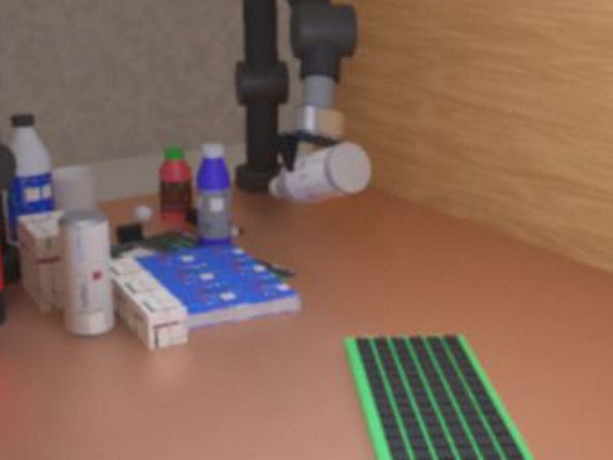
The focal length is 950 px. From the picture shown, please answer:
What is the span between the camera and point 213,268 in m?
1.21

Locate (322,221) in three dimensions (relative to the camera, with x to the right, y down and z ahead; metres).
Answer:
(0.025, -0.013, 1.461)

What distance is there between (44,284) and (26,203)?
8.72 inches

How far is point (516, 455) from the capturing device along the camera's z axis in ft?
2.59

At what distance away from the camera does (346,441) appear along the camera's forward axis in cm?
84.2

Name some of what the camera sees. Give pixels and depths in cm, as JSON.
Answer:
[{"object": "bottle", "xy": [324, 175], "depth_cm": 120.9}, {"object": "box", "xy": [146, 304], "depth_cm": 103.3}]

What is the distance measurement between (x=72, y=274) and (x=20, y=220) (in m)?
0.17

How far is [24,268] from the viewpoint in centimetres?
116.8

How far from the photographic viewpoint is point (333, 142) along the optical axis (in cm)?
130.7

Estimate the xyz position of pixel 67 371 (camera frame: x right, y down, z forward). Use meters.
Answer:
(-0.244, 0.144, 0.970)

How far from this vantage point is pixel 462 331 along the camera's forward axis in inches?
42.16

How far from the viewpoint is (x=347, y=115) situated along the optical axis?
168.2cm

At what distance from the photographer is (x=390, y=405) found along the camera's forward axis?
34.31 inches
